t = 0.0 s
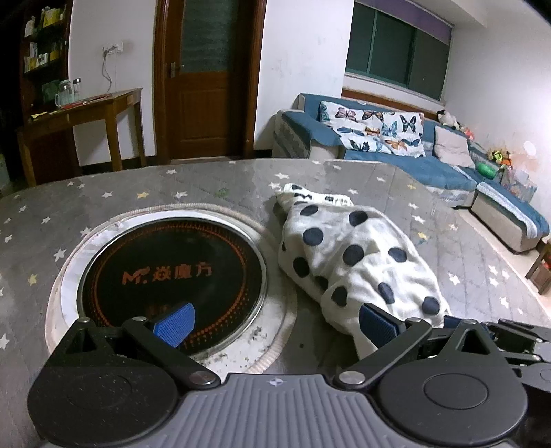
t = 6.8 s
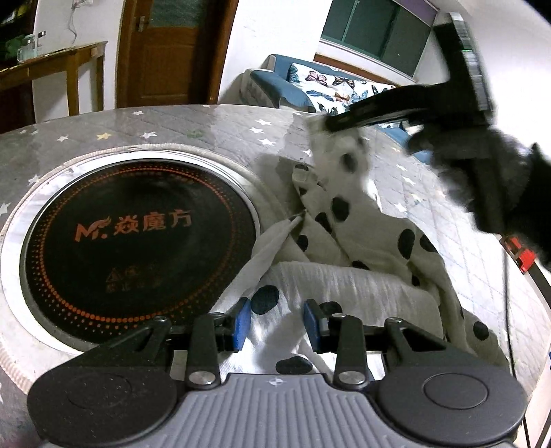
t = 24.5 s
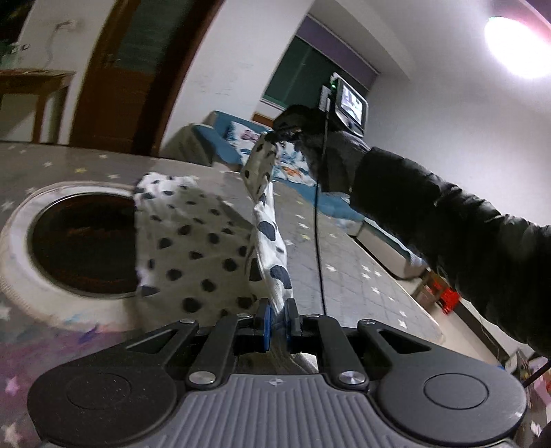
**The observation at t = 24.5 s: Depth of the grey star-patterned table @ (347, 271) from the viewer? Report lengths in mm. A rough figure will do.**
511 mm

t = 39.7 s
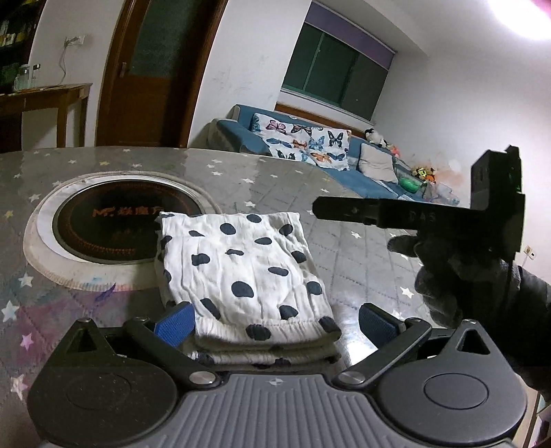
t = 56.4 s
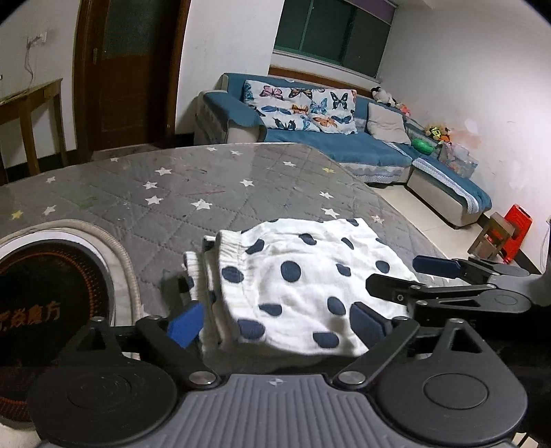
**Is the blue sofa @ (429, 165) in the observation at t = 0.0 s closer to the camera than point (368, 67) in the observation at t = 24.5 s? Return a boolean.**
True

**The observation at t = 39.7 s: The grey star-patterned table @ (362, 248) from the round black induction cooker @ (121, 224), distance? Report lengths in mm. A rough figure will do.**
388 mm

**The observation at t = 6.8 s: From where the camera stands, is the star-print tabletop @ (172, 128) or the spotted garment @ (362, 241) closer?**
The spotted garment

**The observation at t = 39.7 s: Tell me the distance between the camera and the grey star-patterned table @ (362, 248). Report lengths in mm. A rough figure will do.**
437 mm

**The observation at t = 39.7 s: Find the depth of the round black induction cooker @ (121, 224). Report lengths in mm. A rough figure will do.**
300 mm

